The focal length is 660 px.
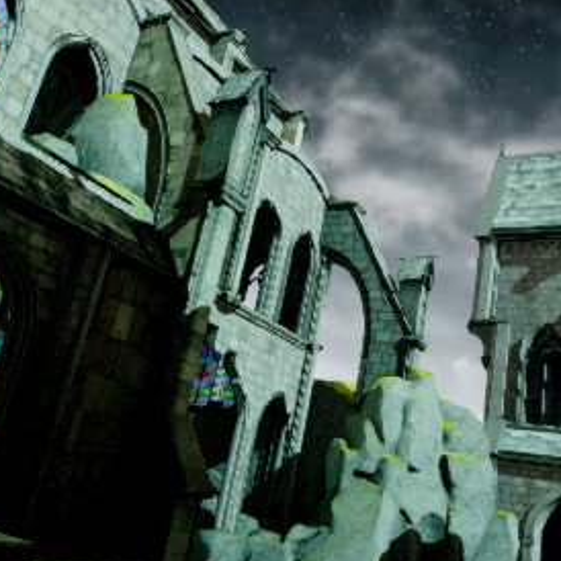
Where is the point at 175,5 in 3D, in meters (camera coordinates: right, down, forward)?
(-4.00, -10.75, 25.82)

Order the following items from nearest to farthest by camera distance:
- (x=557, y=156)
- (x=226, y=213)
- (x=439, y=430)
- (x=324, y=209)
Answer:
(x=226, y=213)
(x=439, y=430)
(x=324, y=209)
(x=557, y=156)

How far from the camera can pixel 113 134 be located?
17032 mm

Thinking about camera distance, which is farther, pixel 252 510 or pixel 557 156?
pixel 557 156

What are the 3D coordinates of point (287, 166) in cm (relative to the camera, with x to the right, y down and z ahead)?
(38, -456, 2612)

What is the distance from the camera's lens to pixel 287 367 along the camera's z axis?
25.5 m

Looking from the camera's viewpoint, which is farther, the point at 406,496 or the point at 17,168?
the point at 406,496

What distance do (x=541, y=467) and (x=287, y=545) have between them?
1043 centimetres

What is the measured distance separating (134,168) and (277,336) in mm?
10146

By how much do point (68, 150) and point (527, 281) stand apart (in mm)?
19978

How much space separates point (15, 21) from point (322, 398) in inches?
684

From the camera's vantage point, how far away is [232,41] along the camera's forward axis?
27.1m

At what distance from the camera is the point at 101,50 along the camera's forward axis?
18266mm

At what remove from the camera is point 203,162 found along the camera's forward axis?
51.5 ft

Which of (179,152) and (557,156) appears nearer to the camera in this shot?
(179,152)

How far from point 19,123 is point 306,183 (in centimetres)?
1330

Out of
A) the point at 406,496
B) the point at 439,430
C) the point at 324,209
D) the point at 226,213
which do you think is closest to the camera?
the point at 226,213

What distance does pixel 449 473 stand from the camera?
22.0 m

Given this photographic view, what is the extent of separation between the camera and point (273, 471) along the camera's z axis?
2520cm

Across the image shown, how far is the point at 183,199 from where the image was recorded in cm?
1583

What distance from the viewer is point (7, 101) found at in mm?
16014

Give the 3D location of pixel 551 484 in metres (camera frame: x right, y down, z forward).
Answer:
(10.33, 7.68, 24.09)

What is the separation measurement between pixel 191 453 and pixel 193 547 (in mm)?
10694
